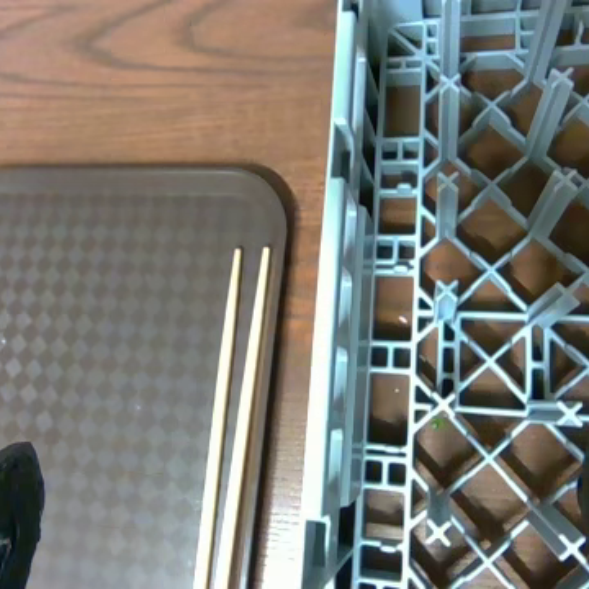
With 10 cm more along my pointing direction, would I still be short of the chopstick located at 213,472? Yes or no?
Answer: yes
Quick one: lateral offset from the jaws to the chopstick located at 213,472 (cm)?
Answer: 6.7 cm to the left
